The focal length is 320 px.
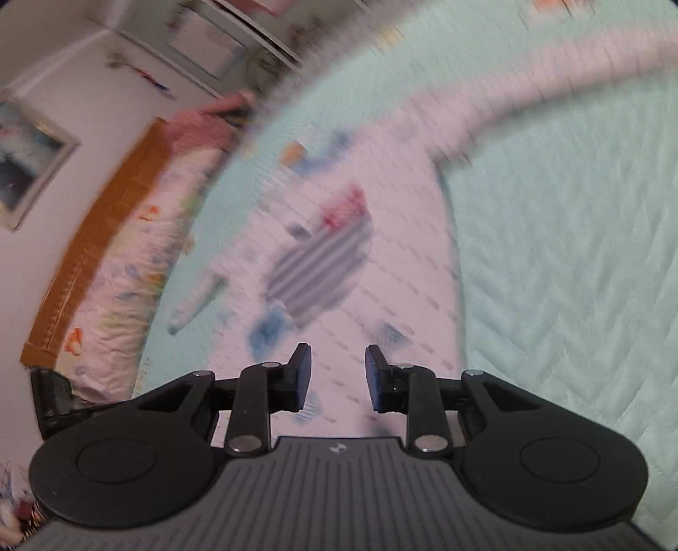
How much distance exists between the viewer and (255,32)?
5.986 feet

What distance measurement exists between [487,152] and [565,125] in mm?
74

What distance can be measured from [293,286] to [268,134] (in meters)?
0.717

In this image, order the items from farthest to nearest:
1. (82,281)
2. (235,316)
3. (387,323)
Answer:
(82,281) > (235,316) > (387,323)

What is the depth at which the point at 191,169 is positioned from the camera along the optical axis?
122.4 centimetres

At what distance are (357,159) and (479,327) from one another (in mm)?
269

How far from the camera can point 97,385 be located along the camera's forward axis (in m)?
0.712

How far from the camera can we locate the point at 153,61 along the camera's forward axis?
1853 millimetres

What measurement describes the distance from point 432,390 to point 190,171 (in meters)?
1.412

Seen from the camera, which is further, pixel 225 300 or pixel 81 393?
pixel 81 393

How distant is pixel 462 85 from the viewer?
0.295 meters

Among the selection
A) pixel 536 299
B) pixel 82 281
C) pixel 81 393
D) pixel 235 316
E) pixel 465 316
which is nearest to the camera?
pixel 536 299

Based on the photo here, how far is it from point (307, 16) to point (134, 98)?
1.413 metres

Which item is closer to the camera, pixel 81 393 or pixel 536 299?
pixel 536 299

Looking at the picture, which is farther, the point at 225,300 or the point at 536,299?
the point at 225,300

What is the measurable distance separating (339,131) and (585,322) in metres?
0.453

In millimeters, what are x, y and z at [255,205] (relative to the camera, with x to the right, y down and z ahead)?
(-167, -139, 587)

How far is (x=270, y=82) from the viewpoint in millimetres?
2222

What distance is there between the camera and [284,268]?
1.203ft

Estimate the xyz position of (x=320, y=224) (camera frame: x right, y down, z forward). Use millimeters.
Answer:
(-24, -60, 355)

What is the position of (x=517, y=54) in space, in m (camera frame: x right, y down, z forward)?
(0.202, -0.256, 0.253)

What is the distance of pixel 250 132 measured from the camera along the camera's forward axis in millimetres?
1185

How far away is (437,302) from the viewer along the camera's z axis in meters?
0.194
